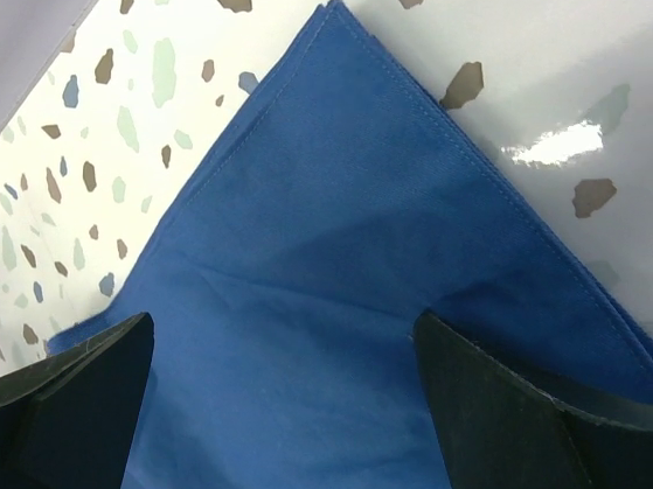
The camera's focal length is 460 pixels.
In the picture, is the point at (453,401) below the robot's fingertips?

Yes.

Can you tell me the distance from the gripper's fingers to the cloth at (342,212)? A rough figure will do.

4cm in a straight line.

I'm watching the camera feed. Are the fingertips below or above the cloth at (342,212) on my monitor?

The fingertips appear below the cloth at (342,212) in the image.

